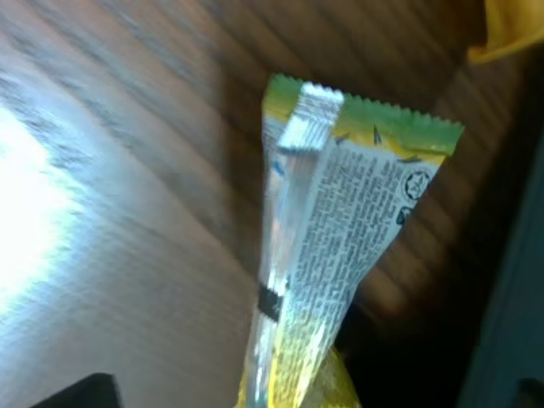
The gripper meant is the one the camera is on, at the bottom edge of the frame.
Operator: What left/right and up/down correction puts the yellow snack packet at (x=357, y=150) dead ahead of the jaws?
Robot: I'd say 1.4 centimetres right and 4.2 centimetres up.
